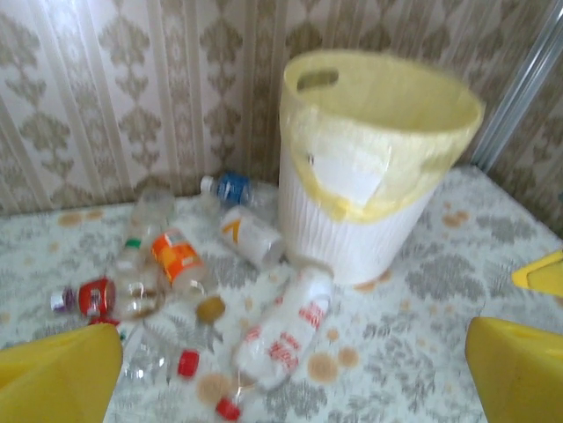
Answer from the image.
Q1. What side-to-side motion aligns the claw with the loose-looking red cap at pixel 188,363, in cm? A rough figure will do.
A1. Left by 12 centimetres

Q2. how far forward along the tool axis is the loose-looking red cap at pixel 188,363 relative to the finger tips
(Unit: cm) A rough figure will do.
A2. 22 centimetres

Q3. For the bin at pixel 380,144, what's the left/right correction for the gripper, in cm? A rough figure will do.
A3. Right by 10 centimetres

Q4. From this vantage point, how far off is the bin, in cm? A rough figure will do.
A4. 36 centimetres

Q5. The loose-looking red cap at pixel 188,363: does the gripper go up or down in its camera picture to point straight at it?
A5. Down

